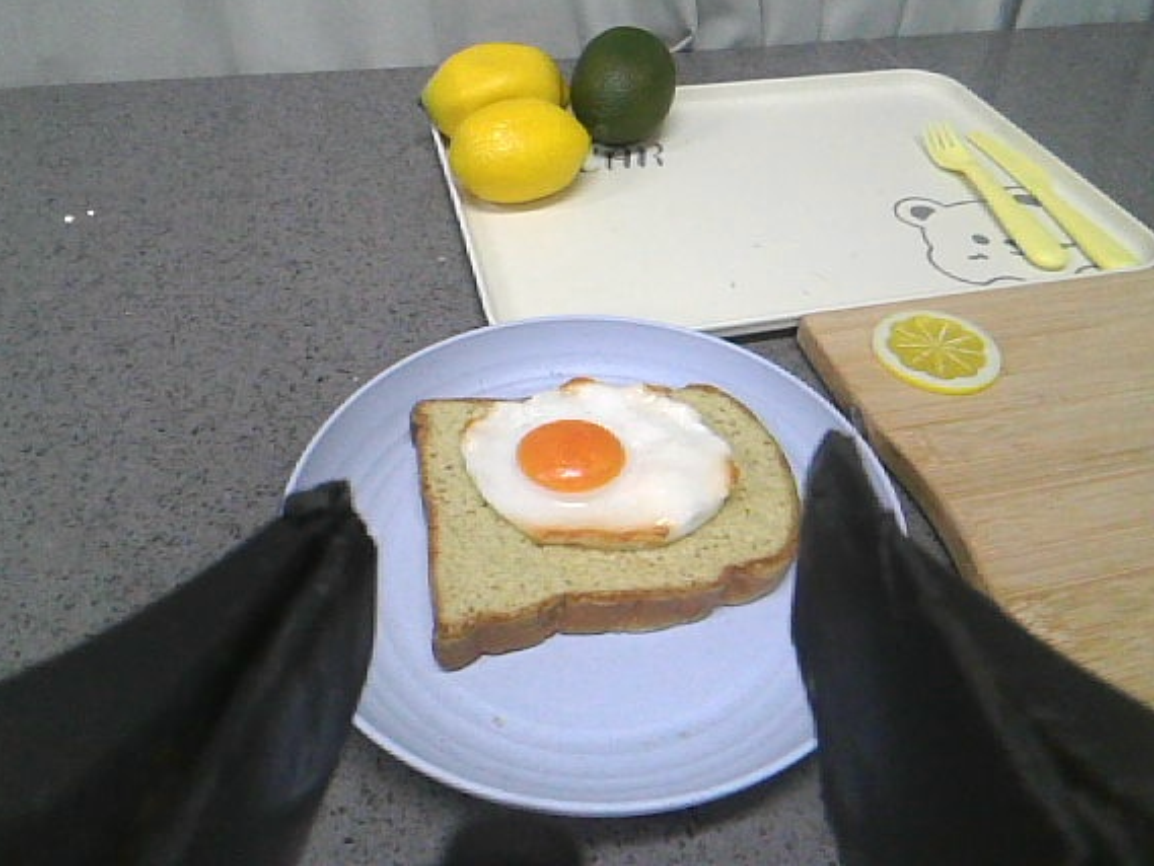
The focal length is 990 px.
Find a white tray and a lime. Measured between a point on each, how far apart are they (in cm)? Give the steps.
White tray: at (787, 197), depth ≈ 60.2 cm
Lime: at (625, 74), depth ≈ 60.7 cm
Gap across the image ≈ 12.4 cm
Depth gap = 60.7 − 60.2 = 0.5 cm
Distance = √(gap across the image² + depth gap²) = √(12.4² + 0.5²) = 12.4 cm
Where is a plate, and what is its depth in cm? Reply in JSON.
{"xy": [615, 723], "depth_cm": 32.8}
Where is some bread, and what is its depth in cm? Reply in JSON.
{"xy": [508, 591], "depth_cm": 34.1}
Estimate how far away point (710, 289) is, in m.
0.523
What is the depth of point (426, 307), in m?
0.504
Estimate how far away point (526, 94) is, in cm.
59.2
